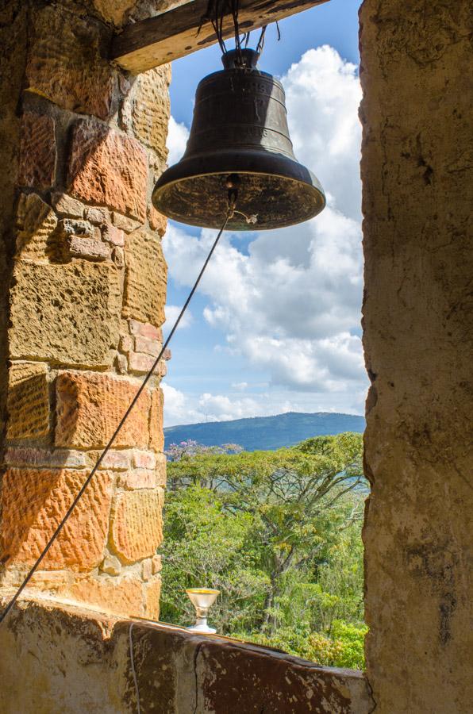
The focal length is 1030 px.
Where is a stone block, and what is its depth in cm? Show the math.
Location: (71, 62)
Opposite edges: (43, 7), (101, 118)
Size in the image = sqrt((101 - 43)^2 + (118 - 7)^2) = 125 px
Actual size: about 39.3 cm
Distance = focal length * actual size / size in the image = 1030 * 39.3 / 125 = 323.8 cm
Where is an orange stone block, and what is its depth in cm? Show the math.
Location: (108, 169)
Opposite edges: (75, 125), (144, 219)
Size in the image = sqrt((144 - 75)^2 + (219 - 125)^2) = 117 px
Actual size: about 37.3 cm
Distance = focal length * actual size / size in the image = 1030 * 37.3 / 117 = 328.4 cm
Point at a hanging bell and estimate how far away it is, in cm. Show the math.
Location: (240, 155)
Opposite edges: (240, 51), (240, 230)
Size in the image = 230 - 51 = 179 px
Actual size: about 53.4 cm
Distance = focal length * actual size / size in the image = 1030 * 53.4 / 179 = 307.3 cm
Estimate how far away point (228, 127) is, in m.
3.011
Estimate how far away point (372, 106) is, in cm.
241.5
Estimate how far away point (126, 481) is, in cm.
325.4
